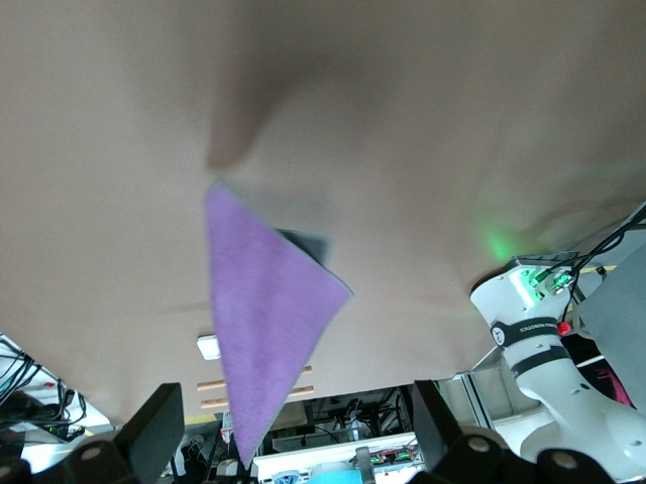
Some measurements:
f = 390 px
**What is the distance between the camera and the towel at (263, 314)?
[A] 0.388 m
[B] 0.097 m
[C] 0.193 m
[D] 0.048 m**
[A] 0.388 m

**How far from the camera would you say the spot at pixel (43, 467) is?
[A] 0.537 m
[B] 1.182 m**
[B] 1.182 m

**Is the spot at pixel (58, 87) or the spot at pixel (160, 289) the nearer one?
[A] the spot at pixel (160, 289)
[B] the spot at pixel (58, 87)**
[B] the spot at pixel (58, 87)

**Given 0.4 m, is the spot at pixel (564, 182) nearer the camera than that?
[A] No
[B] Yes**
[A] No

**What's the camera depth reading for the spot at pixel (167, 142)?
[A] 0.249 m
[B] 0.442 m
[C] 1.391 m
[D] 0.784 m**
[B] 0.442 m

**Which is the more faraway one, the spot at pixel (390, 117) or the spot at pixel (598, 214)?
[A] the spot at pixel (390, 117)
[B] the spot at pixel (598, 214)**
[B] the spot at pixel (598, 214)

